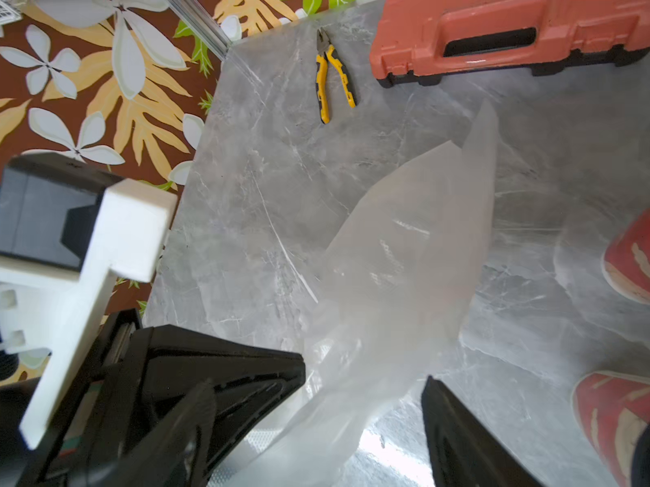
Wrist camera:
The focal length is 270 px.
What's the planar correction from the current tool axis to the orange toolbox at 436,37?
5.5 inches right; 5.7 inches up

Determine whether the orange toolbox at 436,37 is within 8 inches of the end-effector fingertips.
no

